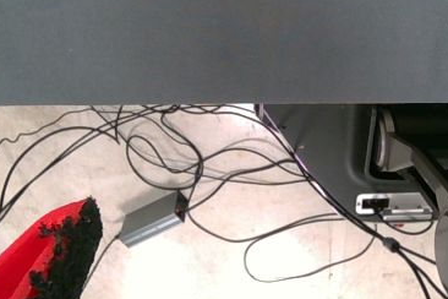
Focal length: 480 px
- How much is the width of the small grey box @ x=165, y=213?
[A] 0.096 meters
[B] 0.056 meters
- A
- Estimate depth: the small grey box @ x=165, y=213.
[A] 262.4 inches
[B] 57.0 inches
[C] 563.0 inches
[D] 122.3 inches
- B
